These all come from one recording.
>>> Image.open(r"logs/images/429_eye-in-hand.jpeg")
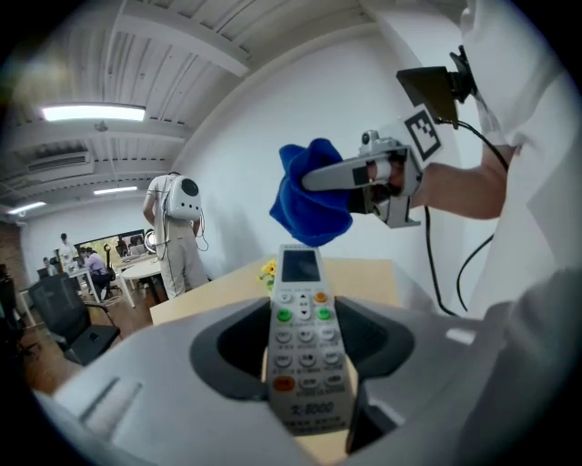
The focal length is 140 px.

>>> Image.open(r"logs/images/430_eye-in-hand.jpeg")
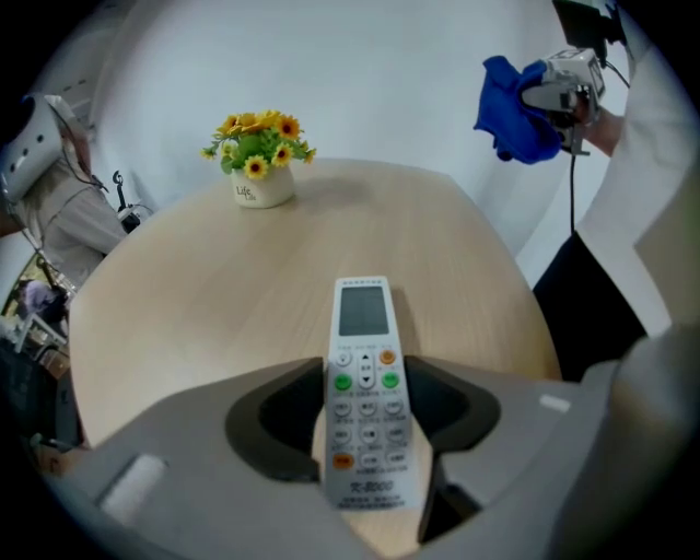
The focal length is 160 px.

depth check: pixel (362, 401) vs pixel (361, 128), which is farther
pixel (361, 128)
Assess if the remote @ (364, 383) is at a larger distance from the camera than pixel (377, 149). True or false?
false
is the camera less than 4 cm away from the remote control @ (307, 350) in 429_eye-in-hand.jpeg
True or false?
false
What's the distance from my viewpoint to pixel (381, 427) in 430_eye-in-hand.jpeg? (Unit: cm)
6.6
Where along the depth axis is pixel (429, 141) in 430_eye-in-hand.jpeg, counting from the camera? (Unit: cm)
49.6
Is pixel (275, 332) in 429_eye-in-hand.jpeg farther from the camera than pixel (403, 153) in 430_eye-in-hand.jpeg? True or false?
false
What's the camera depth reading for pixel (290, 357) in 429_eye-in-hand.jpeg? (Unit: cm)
7.5
